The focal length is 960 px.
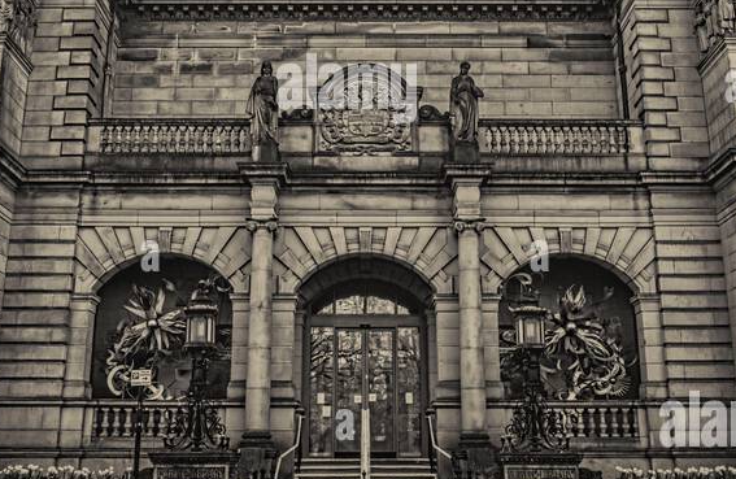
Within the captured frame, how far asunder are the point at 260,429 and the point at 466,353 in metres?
4.89

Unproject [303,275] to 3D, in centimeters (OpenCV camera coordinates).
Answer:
(-157, 85, 2332)

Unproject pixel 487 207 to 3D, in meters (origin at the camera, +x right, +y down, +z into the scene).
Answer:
(2.93, -0.82, 23.82)

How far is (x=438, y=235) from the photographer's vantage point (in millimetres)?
23526

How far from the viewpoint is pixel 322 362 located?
78.3 feet

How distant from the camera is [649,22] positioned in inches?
978

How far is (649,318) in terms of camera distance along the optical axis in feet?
76.6

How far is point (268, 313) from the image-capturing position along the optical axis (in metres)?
22.4

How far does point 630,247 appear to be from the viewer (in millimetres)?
23768

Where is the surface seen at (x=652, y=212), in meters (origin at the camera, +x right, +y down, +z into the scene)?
(6.97, -0.69, 23.89)

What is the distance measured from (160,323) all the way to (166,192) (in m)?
3.20

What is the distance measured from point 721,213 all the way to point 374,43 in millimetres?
10076

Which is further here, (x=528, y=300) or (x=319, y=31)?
(x=319, y=31)

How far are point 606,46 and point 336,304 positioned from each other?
10606 mm

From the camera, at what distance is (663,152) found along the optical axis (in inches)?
953

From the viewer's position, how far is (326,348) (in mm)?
23975

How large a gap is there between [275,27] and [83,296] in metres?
9.08

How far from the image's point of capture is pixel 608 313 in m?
24.1

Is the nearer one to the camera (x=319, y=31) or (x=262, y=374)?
(x=262, y=374)

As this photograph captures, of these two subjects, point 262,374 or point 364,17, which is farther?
point 364,17

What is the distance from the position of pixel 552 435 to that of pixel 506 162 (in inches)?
322
